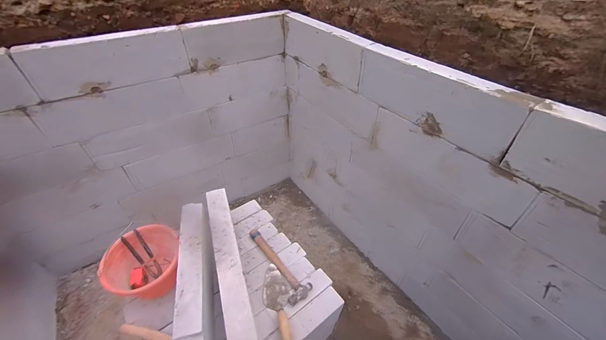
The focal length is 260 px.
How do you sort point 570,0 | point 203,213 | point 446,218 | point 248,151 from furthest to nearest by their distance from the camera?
point 248,151 → point 446,218 → point 203,213 → point 570,0

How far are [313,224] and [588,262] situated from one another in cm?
131.9

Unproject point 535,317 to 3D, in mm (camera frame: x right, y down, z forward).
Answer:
(775, 492, 878)

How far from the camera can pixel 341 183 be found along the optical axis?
158.6 cm

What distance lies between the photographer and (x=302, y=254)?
1.053m

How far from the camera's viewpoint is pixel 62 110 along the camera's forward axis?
1.072 meters

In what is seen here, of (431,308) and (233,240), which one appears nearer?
(233,240)

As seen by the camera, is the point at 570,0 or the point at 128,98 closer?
the point at 570,0

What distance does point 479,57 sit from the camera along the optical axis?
806 mm

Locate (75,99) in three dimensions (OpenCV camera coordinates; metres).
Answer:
(-0.930, -0.286, 1.078)

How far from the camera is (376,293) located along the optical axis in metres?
1.449

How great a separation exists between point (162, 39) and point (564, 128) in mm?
1396

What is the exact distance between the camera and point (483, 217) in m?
0.890

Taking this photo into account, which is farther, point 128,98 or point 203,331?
point 128,98

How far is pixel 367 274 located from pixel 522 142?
108.9 centimetres

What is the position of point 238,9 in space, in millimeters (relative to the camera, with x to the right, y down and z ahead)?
(-325, -804, 1322)

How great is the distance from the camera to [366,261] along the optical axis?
158.8 centimetres

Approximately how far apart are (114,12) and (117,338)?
5.024 ft

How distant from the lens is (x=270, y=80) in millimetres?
1516

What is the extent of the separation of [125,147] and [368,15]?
1.282 m

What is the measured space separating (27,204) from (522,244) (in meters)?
1.984

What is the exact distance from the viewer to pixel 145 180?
4.781ft

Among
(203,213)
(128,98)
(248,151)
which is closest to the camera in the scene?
(203,213)
